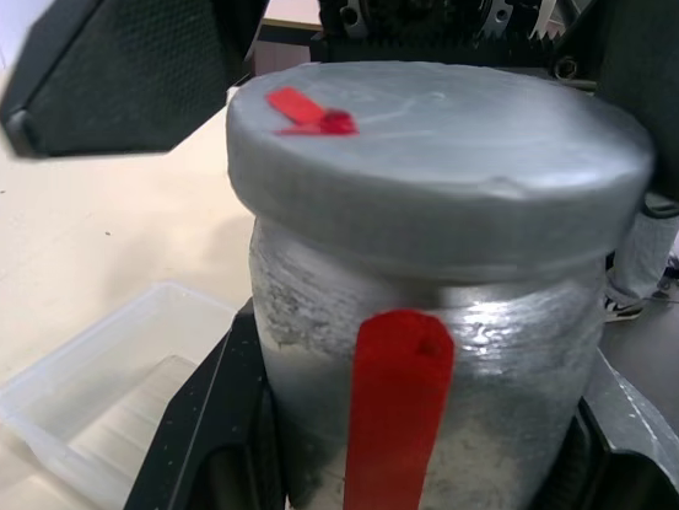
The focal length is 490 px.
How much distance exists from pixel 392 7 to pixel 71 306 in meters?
0.256

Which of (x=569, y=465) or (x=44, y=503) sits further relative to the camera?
(x=44, y=503)

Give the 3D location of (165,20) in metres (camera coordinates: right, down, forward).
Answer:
(-0.023, -0.032, 0.067)

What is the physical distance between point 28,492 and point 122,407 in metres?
0.047

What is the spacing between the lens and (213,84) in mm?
81

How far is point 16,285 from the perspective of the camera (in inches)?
11.96

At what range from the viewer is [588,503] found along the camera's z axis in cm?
5.9

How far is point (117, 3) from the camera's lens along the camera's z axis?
61 mm

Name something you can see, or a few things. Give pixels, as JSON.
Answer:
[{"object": "clear box", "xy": [103, 403]}, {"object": "grey lid", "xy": [440, 157]}]

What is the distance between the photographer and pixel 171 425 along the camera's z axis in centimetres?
6.1

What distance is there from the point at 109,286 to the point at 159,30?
27.1cm

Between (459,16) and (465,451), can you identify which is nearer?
(465,451)

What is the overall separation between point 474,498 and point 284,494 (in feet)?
0.094

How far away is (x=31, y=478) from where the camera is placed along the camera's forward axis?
0.200m

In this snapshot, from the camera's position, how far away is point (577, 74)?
4.25 inches

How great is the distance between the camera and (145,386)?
240 millimetres

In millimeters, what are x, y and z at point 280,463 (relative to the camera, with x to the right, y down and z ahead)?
(-8, 30, 69)

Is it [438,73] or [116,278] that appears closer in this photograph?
[438,73]
